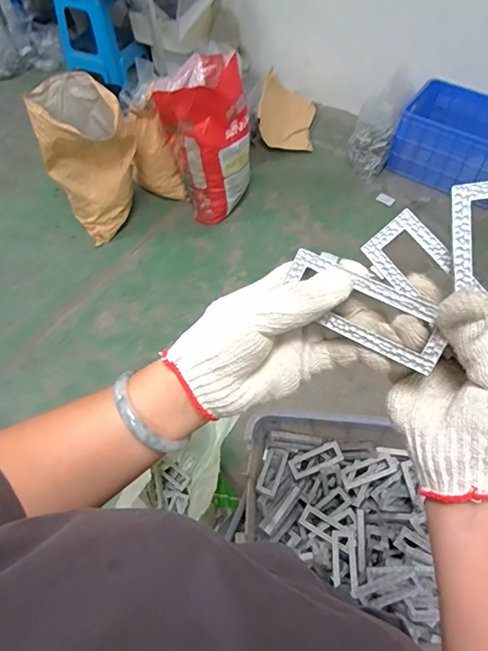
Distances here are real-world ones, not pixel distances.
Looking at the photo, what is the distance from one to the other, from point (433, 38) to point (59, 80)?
1699mm

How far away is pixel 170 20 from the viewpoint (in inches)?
82.46

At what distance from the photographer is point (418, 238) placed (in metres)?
0.297

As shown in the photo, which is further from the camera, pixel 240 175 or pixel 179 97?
pixel 240 175

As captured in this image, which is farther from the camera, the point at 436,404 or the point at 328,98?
the point at 328,98

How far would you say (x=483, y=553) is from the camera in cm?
24.6

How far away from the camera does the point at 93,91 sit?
152.3 centimetres

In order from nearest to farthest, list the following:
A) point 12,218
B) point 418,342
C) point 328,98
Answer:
point 418,342 → point 12,218 → point 328,98

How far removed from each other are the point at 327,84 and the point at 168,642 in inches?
100.08

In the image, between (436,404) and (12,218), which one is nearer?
(436,404)

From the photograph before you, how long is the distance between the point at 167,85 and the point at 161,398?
5.350ft

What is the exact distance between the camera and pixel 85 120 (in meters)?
1.639

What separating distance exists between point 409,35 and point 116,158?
1550 millimetres

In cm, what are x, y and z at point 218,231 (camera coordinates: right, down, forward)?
(-10.7, -39.2, 181.3)

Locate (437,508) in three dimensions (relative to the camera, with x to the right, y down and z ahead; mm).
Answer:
(119, 113, 268)

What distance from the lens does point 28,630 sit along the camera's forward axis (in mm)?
163

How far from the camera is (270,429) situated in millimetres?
887

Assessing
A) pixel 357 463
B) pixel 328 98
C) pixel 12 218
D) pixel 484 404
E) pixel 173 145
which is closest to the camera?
pixel 484 404

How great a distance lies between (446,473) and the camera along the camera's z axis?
0.853 feet

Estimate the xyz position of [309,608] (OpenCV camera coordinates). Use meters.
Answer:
(0.034, 0.145, 0.222)

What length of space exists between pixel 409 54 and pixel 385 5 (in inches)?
10.17

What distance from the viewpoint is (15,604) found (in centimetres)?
16.9

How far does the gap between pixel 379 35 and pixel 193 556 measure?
2535 mm
